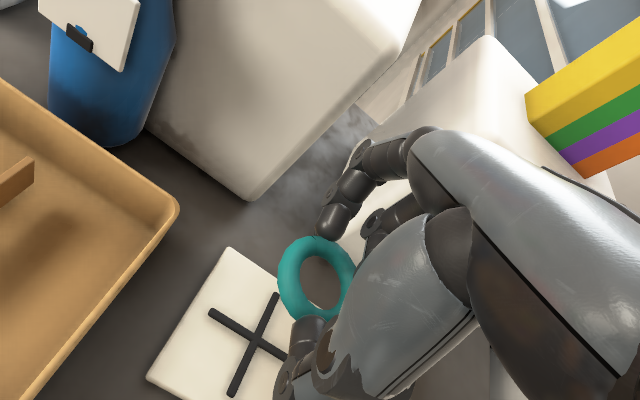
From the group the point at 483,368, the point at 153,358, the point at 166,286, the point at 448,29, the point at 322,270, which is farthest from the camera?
the point at 448,29

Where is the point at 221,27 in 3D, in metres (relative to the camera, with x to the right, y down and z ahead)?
(-0.054, -0.094, 0.199)

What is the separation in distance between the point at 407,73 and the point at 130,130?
164.2cm

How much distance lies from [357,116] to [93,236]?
32.6cm

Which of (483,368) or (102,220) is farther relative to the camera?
(483,368)

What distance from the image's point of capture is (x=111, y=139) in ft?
0.820

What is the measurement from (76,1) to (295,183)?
213 millimetres

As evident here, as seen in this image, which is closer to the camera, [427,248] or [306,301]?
[427,248]

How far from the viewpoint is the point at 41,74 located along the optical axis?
25.6cm

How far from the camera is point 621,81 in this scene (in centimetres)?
21.0

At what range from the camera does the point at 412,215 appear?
0.156 m

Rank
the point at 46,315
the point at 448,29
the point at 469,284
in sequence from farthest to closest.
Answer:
the point at 448,29, the point at 46,315, the point at 469,284

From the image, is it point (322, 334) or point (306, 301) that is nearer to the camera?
point (322, 334)

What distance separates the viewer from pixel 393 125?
1.118 ft

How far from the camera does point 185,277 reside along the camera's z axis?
25.0 centimetres

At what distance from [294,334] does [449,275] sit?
8.1 centimetres

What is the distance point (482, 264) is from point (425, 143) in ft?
0.183

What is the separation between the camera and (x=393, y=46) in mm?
182

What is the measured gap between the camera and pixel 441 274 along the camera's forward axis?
0.083 metres

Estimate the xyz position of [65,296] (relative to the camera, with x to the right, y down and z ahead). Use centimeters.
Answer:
(-14.2, 5.4, 20.4)

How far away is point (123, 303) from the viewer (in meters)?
0.222

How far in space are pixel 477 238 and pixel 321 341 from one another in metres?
0.059

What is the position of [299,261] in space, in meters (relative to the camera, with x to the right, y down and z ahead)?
(-0.009, 0.028, 0.164)
